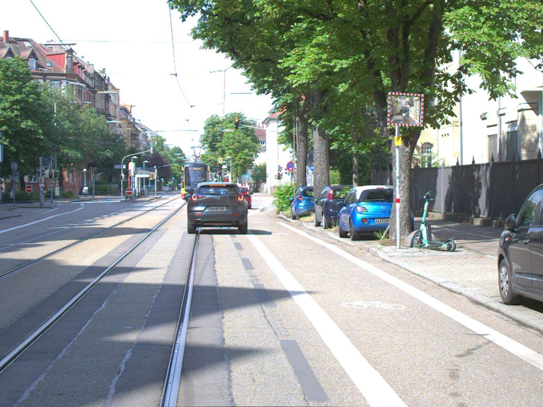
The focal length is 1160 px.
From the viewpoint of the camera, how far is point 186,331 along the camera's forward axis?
12.2 meters

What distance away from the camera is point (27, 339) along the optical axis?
1155 cm

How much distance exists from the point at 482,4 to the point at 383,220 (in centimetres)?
765

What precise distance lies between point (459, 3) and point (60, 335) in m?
18.9

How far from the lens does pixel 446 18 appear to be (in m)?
27.1

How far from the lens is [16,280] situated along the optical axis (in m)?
18.1

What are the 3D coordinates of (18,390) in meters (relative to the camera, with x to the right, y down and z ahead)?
(-1.87, 1.38, 8.57)

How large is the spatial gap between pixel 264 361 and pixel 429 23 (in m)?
20.6

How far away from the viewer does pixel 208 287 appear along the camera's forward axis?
16.8 m

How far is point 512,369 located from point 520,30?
14.9 m

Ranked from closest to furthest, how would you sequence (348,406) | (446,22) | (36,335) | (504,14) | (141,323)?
(348,406), (36,335), (141,323), (504,14), (446,22)

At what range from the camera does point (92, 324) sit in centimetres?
1259

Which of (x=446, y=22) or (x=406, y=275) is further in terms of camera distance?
(x=446, y=22)

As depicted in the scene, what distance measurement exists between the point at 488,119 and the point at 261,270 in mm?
50935

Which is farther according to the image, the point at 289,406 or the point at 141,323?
the point at 141,323

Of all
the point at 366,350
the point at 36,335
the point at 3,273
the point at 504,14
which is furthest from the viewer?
the point at 504,14

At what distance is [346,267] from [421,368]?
38.2 feet

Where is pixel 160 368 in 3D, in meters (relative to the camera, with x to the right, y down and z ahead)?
(-0.92, 1.36, 9.63)

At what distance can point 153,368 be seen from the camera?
962 centimetres

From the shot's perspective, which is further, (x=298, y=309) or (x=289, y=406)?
(x=298, y=309)

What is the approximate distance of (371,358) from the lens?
10.4 meters

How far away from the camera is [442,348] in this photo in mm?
11404

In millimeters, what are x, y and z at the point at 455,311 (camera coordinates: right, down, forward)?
(2304, 1348, 14599)
